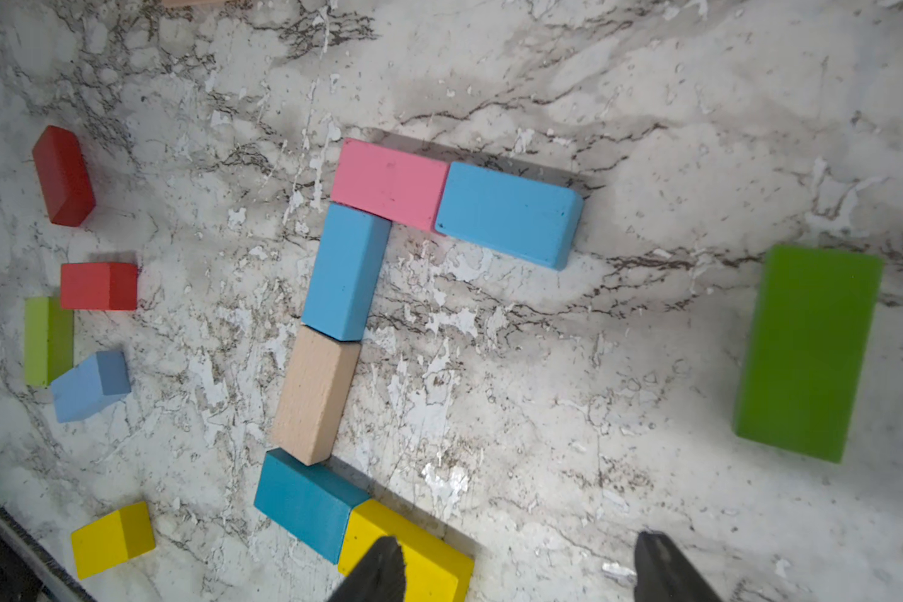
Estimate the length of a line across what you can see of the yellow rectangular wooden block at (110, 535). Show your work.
Real size ≈ 3.0 cm
Edge pixels: (102, 517), (122, 562)
Apparent size = √((122 - 102)² + (562 - 517)²) = 49 px
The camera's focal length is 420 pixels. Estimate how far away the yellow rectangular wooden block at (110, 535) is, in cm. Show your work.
Depth = focal length · real size / apparent size = 420 · 3.0 / 49 = 25.7 cm
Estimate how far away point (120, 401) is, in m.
0.291
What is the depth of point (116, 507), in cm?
29.1
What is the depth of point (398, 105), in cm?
20.8
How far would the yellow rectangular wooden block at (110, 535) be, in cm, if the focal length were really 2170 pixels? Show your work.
Depth = focal length · real size / apparent size = 2170 · 3.0 / 49 = 132.9 cm
